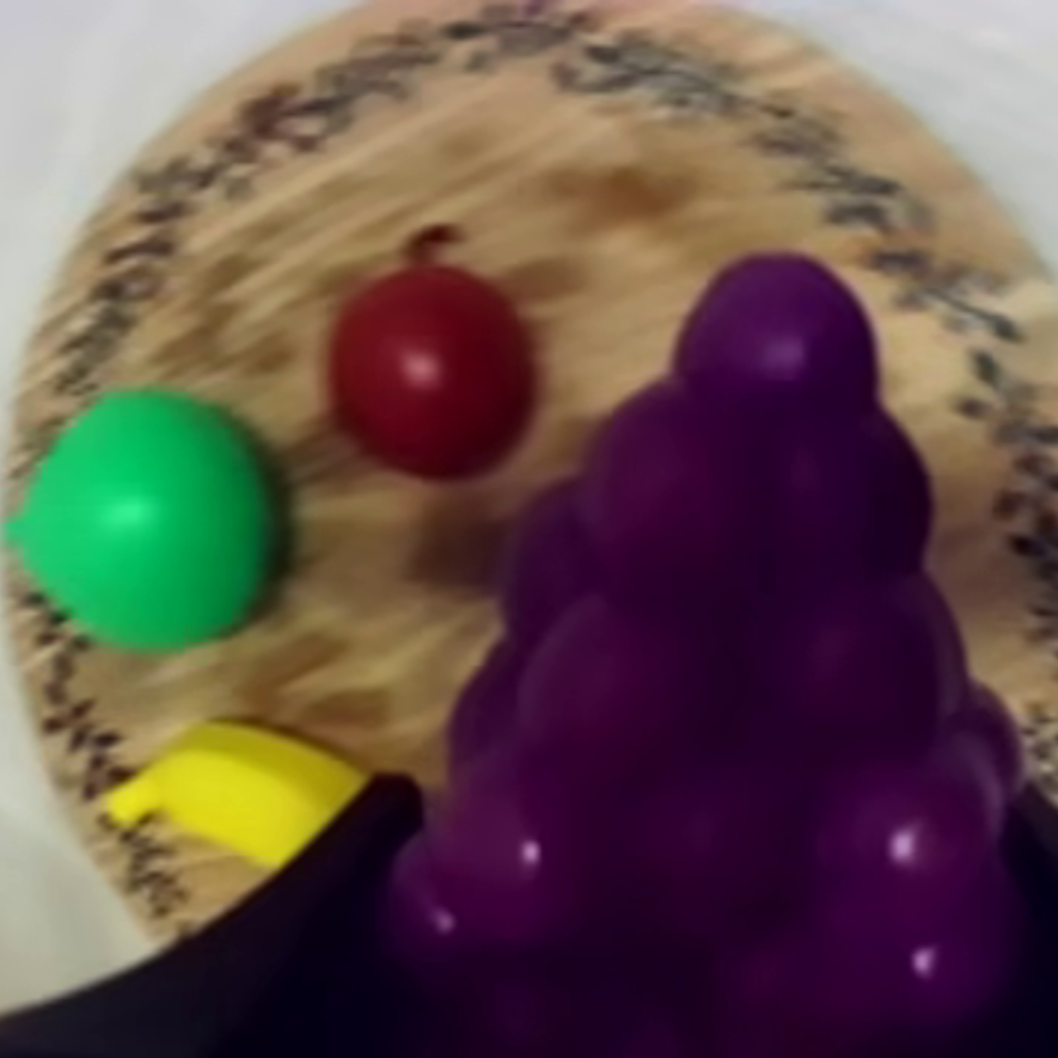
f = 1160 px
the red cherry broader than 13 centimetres No
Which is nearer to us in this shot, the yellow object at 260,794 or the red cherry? The red cherry
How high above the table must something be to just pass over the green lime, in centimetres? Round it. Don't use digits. Six centimetres
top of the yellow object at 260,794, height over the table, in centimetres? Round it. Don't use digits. Three centimetres
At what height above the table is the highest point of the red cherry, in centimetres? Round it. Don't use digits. Five centimetres
